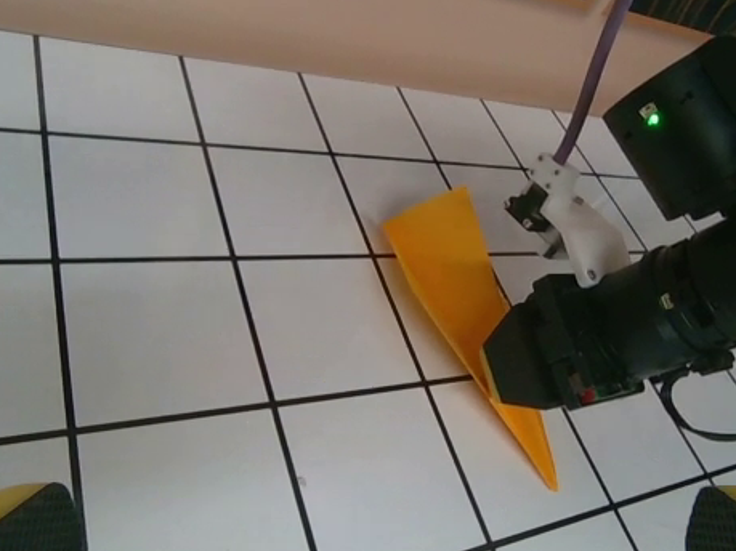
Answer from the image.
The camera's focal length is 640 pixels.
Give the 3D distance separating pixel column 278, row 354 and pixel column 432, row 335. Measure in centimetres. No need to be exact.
approx. 11 centimeters
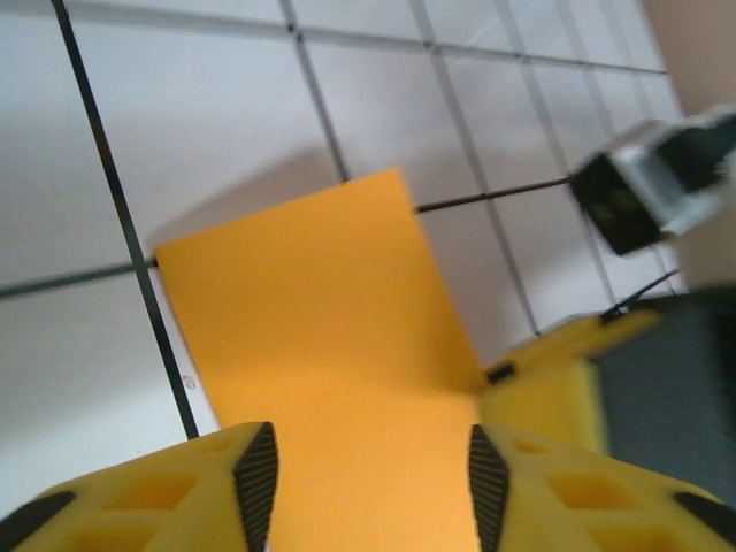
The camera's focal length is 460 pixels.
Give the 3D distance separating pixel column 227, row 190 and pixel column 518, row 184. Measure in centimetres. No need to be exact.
approx. 20 centimeters
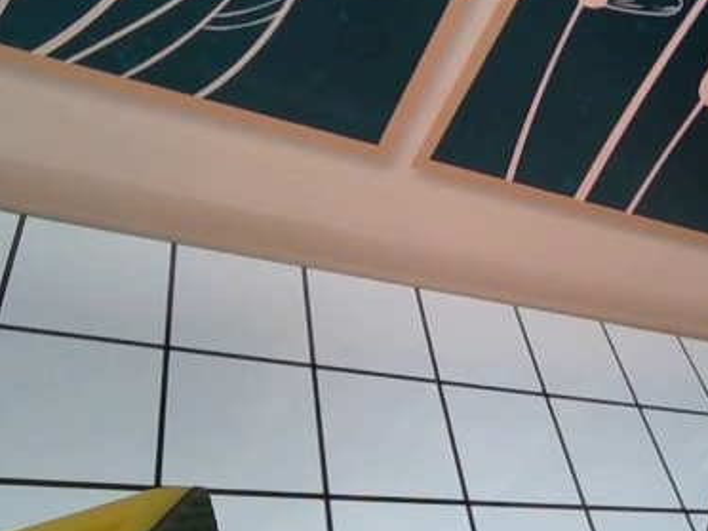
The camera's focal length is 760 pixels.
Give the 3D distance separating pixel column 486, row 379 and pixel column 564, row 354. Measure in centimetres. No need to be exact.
approx. 10 centimeters
